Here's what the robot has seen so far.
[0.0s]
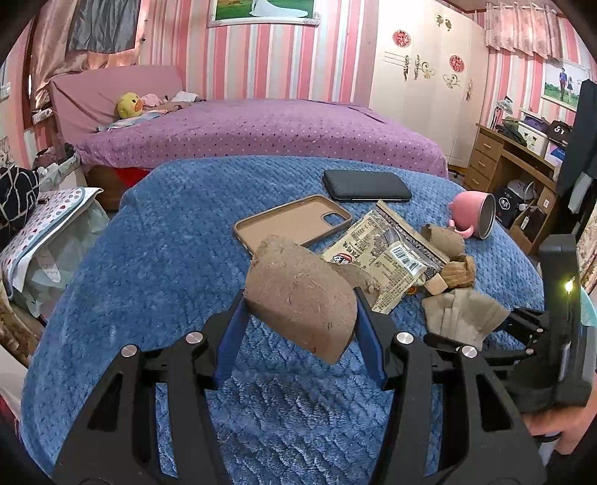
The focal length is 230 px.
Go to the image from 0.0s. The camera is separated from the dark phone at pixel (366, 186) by 366 mm.
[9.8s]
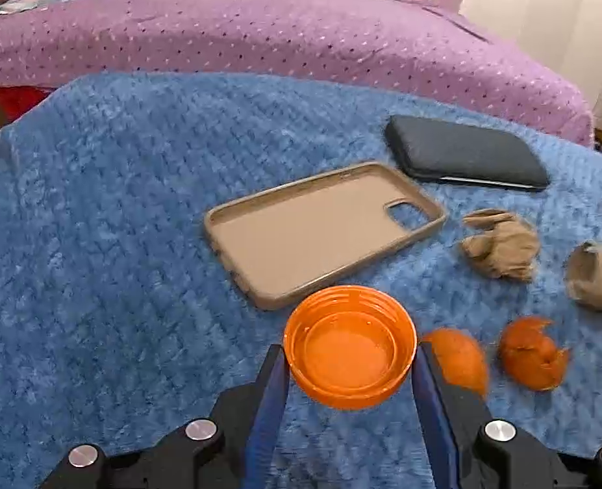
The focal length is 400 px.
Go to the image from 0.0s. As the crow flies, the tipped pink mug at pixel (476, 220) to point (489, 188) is 2016 mm.
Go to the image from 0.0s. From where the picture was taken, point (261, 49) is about 2001 mm away.
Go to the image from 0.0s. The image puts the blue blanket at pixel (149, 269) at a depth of 206 mm.
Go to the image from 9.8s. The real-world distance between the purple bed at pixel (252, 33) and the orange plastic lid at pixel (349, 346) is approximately 881 mm.
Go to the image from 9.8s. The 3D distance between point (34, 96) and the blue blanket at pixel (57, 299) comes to 1027 mm.
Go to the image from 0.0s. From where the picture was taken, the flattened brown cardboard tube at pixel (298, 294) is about 107 mm away.
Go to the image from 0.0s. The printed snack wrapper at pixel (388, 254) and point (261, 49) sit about 2903 mm from each other.
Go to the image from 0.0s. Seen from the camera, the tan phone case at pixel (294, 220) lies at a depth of 296 mm.
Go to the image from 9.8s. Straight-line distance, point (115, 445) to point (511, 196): 324 mm.
